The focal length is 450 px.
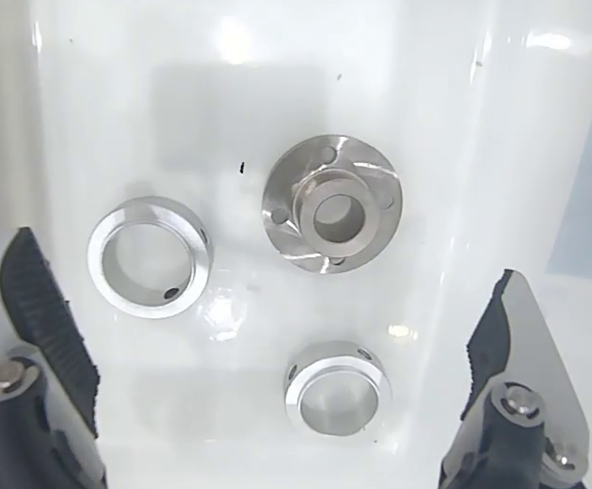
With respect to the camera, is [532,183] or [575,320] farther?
[575,320]

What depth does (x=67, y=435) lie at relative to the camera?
74 millimetres

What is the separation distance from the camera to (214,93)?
0.565 ft

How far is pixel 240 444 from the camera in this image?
22.8cm

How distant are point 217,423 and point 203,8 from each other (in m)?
0.186

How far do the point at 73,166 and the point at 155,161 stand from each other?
0.033 m

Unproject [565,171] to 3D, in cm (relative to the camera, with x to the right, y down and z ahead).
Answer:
(11.3, -3.1, 19.4)

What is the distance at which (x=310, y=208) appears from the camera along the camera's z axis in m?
0.164

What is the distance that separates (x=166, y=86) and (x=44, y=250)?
3.44 inches

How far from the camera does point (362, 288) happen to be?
20.5cm

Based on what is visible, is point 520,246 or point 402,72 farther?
point 520,246

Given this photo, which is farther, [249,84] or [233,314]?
[233,314]

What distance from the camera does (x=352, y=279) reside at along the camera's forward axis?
20.3 cm

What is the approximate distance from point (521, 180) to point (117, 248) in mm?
173

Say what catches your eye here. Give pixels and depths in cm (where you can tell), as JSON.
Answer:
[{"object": "flanged hub", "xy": [334, 217], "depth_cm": 17.0}, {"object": "small ring", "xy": [335, 389]}, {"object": "large ring", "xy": [151, 257]}]

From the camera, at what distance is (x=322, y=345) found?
209mm

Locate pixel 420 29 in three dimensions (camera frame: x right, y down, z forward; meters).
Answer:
(0.047, -0.081, 0.172)

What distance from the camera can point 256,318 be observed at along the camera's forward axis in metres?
0.205
